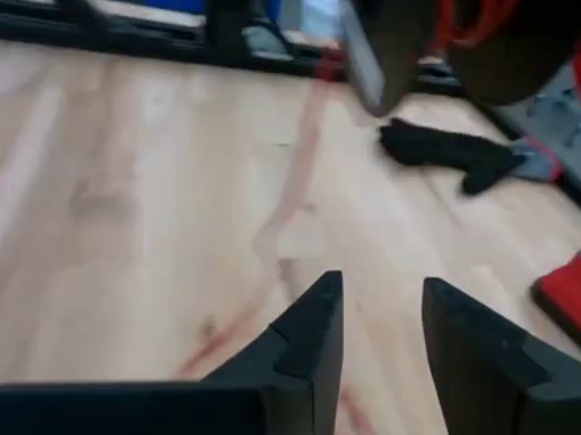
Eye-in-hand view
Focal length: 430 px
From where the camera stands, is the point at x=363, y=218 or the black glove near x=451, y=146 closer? The point at x=363, y=218, I think.
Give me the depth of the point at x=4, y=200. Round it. Roughly 31 cm from the viewpoint.
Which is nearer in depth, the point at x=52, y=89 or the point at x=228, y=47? The point at x=52, y=89 is closer to the camera.
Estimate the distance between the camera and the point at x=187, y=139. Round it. Depth: 41 cm.
